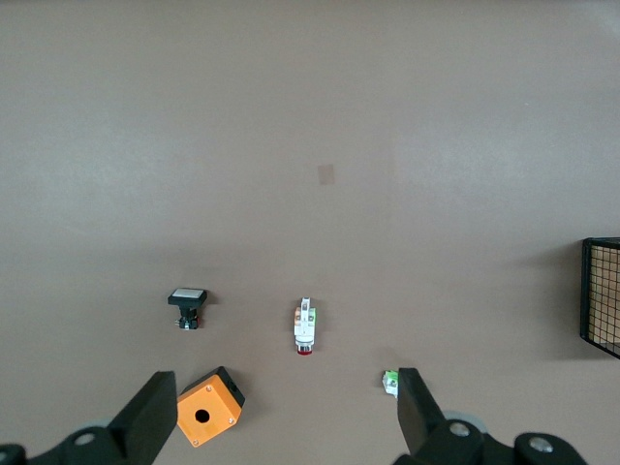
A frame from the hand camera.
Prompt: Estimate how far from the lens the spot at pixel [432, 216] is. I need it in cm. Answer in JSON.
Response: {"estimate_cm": 56.3}

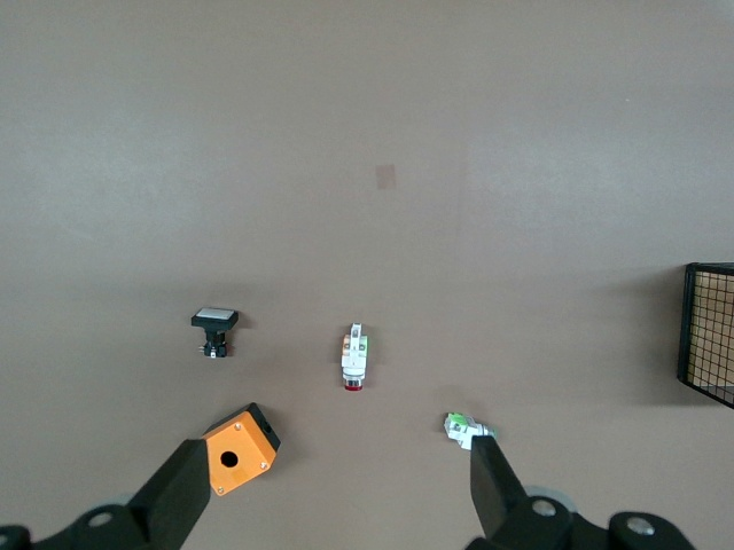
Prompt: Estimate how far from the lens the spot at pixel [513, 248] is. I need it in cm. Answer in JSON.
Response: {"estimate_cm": 56.3}

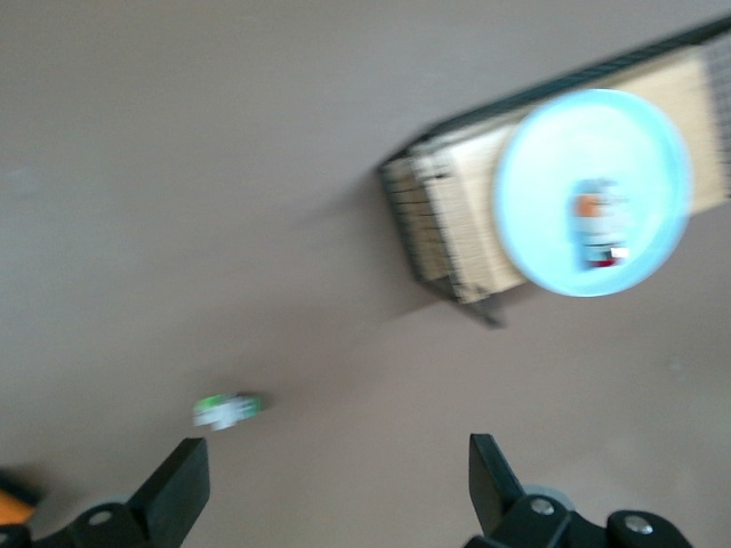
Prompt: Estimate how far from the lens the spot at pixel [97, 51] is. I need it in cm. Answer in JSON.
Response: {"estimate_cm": 48.2}

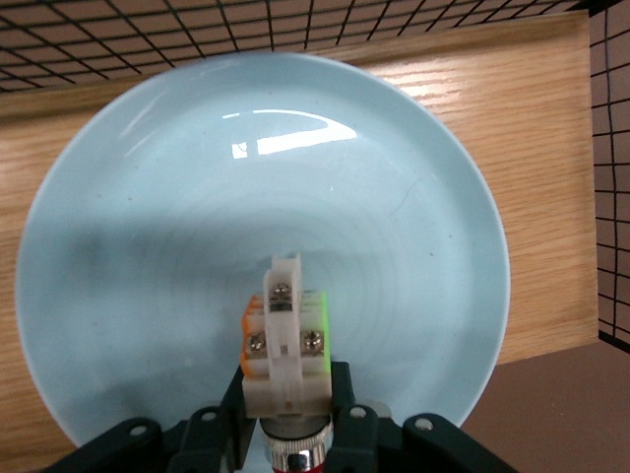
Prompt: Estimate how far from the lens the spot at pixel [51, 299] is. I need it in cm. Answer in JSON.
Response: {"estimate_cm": 14.0}

